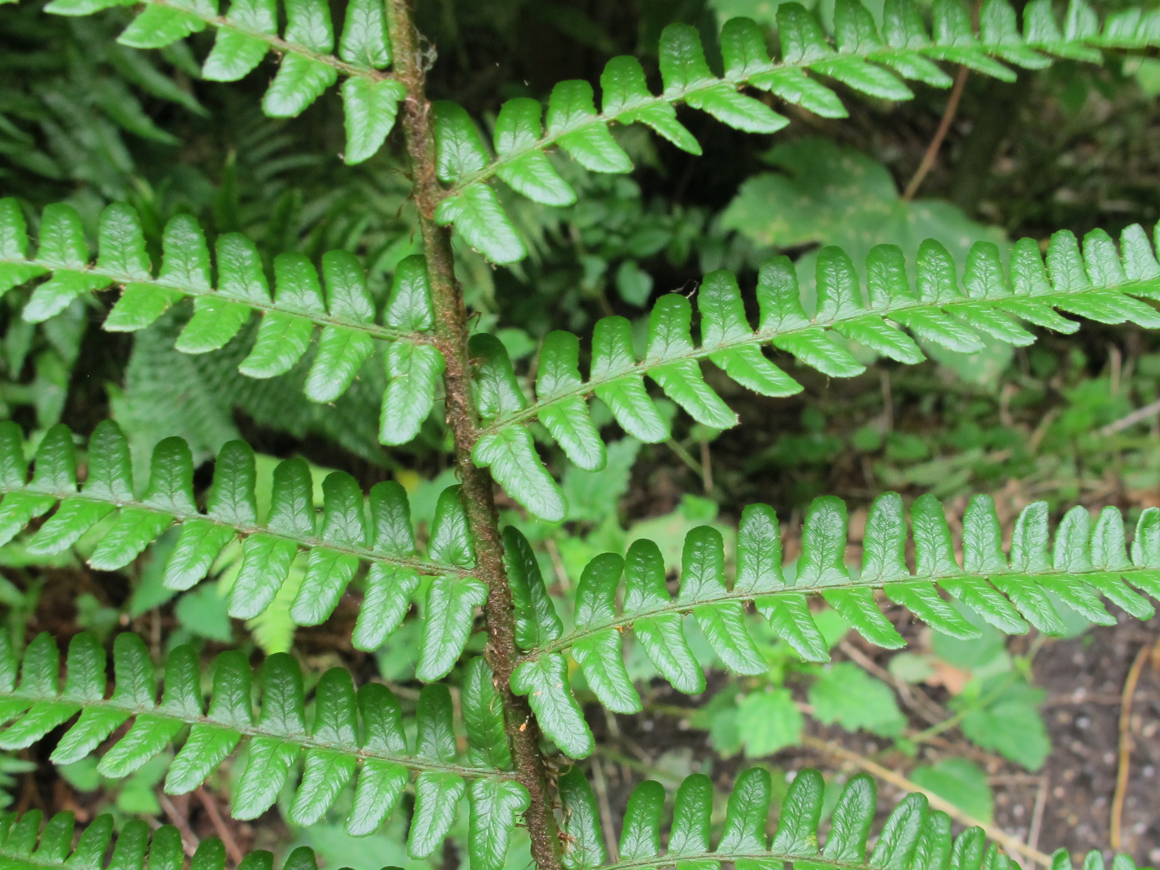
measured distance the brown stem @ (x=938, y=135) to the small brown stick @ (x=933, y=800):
30 centimeters
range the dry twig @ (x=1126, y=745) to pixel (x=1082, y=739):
2 centimeters
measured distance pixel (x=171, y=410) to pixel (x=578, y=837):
35 centimeters
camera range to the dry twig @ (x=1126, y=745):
53 centimeters
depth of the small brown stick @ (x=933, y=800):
50 centimeters
